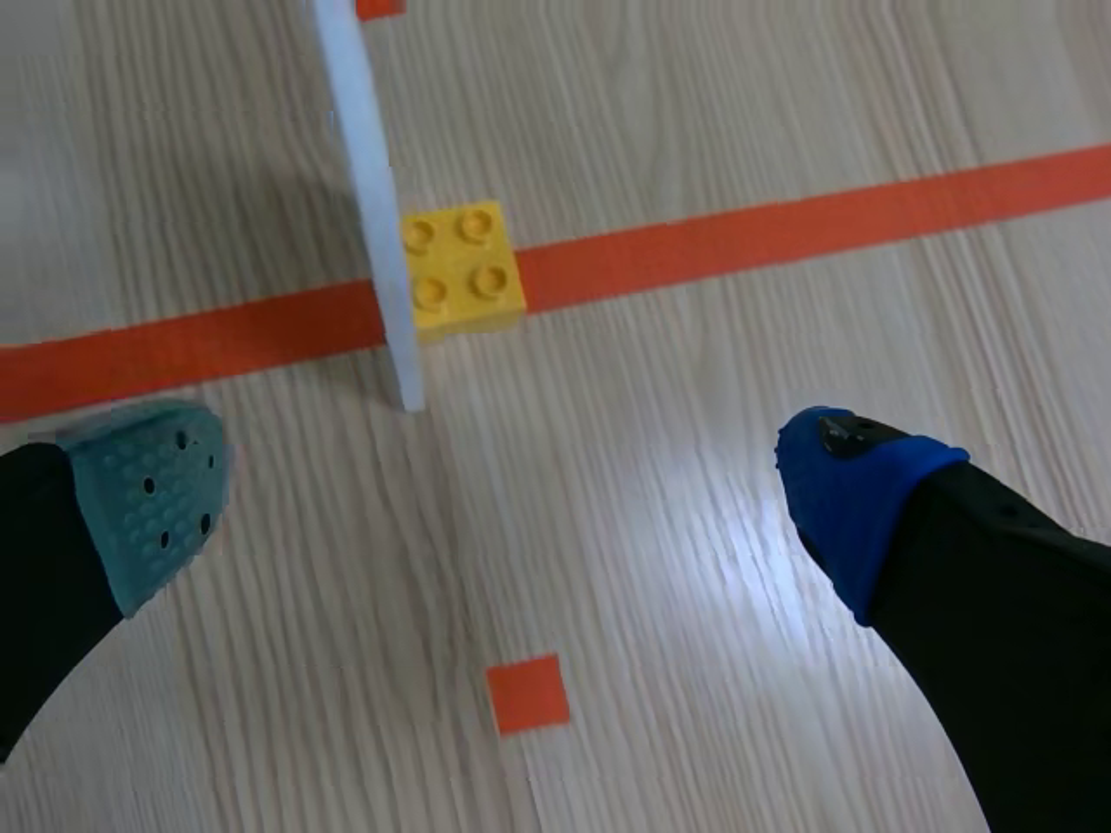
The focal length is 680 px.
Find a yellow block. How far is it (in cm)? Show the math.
Position in the image: (464, 278)
Edge pixels: (452, 209), (473, 332)
Apparent span = sqrt((473 - 452)^2 + (332 - 209)^2) = 125 px
Real span ≈ 3.3 cm
Distance from the camera = focal length * real span / apparent span = 680 * 3.3 / 125 = 18.0 cm
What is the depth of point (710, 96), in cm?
22.2
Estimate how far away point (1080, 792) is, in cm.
6.2
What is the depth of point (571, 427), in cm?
20.1
